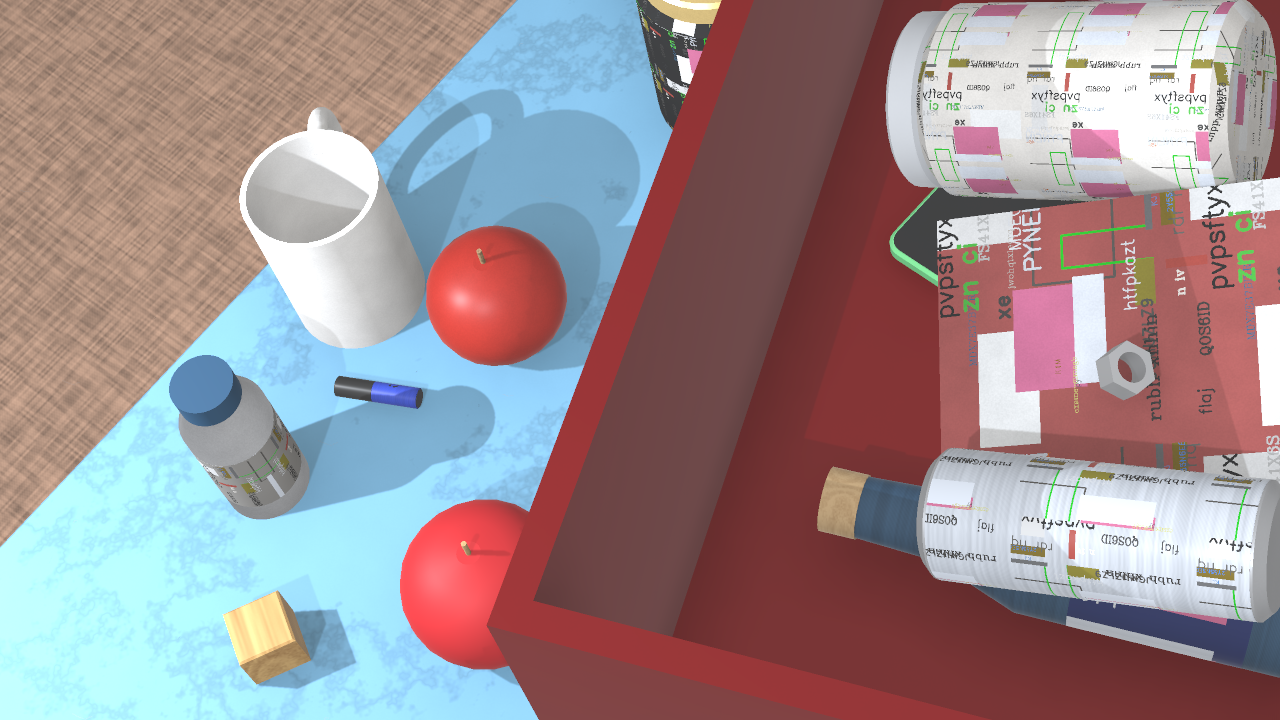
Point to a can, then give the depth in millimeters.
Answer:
(1103, 532), 753 millimeters

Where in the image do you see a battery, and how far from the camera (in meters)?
[378, 392], 1.009 meters

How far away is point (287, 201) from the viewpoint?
1014 mm

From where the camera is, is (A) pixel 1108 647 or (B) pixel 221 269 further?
(B) pixel 221 269

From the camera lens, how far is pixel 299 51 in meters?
2.190

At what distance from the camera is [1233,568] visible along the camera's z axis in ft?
2.398

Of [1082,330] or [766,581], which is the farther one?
[766,581]

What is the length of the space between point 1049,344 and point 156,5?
1626 mm

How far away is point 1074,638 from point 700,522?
176mm

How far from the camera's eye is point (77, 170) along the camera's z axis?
2.153m

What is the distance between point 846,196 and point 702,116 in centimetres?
24.4

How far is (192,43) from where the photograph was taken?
2.216m

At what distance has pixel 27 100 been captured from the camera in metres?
2.210

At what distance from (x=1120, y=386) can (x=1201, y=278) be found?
0.058 m

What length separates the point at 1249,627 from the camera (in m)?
0.845

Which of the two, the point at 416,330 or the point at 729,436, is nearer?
the point at 729,436

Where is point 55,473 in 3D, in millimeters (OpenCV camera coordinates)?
(-570, 111, 1976)

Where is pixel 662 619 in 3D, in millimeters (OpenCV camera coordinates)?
(10, 116, 907)

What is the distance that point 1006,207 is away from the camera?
100.9 centimetres
